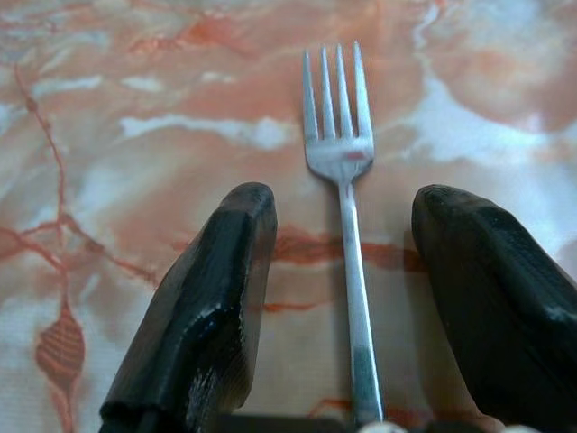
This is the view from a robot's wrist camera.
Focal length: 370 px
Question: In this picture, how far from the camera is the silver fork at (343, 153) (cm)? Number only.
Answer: 12.2

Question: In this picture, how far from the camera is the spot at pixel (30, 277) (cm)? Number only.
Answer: 12.0

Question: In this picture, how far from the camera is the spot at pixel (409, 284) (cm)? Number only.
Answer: 9.8

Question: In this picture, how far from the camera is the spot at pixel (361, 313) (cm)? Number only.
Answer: 9.1

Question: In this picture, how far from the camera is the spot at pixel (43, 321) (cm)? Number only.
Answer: 11.0

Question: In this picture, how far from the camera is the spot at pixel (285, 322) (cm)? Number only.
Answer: 9.9

